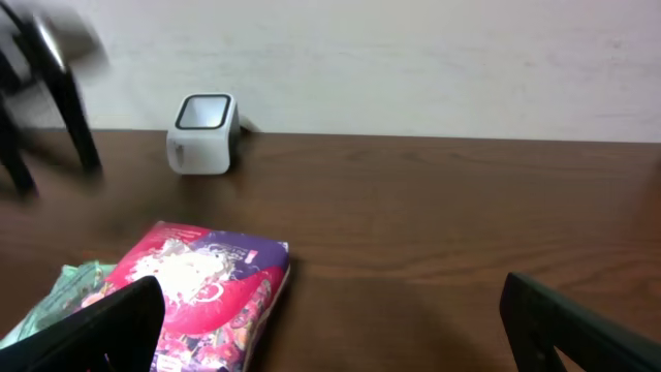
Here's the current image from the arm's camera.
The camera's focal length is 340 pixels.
Q: Depth estimate for the point at (157, 156), please. No need to be exact. Write numbers in words.
A: Fifty-three centimetres.
Q: Between the point at (577, 178) and the point at (594, 75), how far is it? No need to be exact. Write numbers in words.
A: Eighteen centimetres.
Q: Estimate how far from the lens the point at (351, 160) is. No need to be exact. Write numbers in words.
A: Fifty-one centimetres.
Q: Estimate the real-world distance between the point at (21, 60) and the point at (259, 280). No need to be exact. Write numbers in words.
A: Twenty centimetres.
Q: Can you tell how far the point at (594, 75) is from the camera? No need to be exact. Write numbers in words.
A: Fifty-one centimetres.
Q: Could you check which is nearer to the camera, the point at (21, 60) or the point at (351, 184)?
A: The point at (21, 60).
Q: depth of the point at (259, 280)
No need to be exact. Write numbers in words.
A: Twenty-four centimetres.
